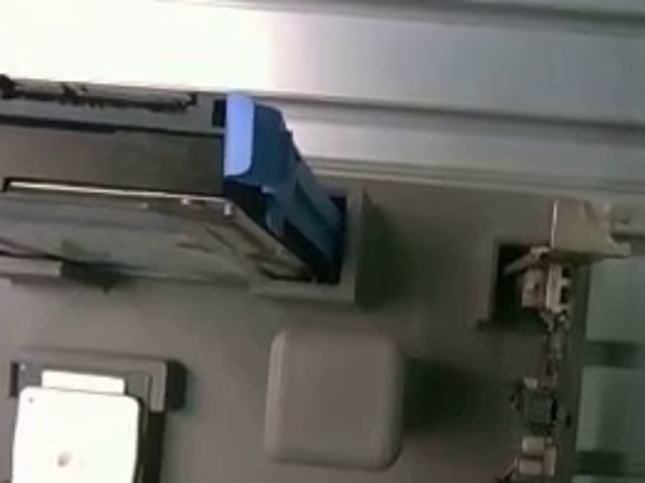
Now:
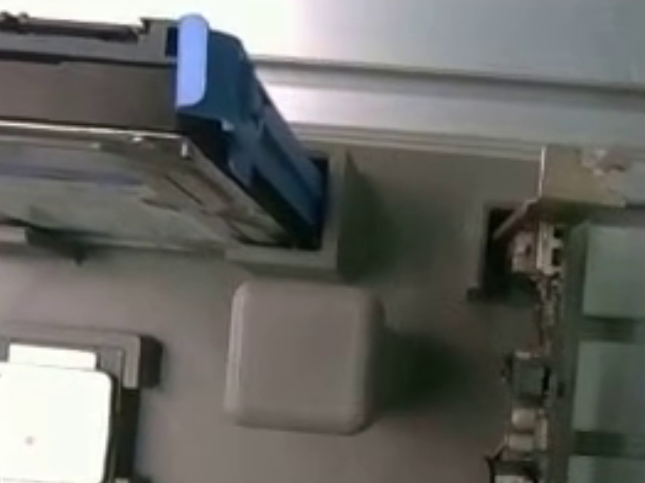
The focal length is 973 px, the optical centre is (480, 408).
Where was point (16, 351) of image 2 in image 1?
[48, 377]
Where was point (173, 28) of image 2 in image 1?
[220, 100]
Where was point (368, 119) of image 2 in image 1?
[378, 153]
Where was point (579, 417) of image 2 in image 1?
[582, 438]
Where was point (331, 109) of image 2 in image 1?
[343, 144]
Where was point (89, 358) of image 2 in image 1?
[118, 384]
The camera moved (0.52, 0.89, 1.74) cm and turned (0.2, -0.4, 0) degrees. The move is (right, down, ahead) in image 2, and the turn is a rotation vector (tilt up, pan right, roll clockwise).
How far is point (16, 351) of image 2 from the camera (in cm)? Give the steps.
Match in image 1: (48, 377)
Lens distortion: small
Without the rotation = (48, 377) rotated by (-0.2, 0.4, 0) degrees = (56, 380)
Disparity in x = 56 − 16 = 40 px
Pixels from centre = 56 − 480 = -424 px
Depth = (focal length × move right − pixels from centre × move ahead) / disparity = (973 × 0.52 − (-424) × 1.74) / 40 = (505.96 − (-737.76)) / 40 = 1243.72 / 40 = 31.1 cm
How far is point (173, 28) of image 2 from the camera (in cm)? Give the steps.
Match in image 1: (220, 100)
Lens distortion: small
Without the rotation = (220, 100) rotated by (-0.2, 0.4, 0) degrees = (228, 104)
Disparity in y = 104 − 28 = 76 px
Pixels from centre = 104 − 408 = -304 px
Depth = (focal length × move down − pixels from centre × move ahead) / disparity = (973 × 0.89 − (-304) × 1.74) / 76 = (865.97 − (-528.96)) / 76 = 1394.93 / 76 = 18.4 cm
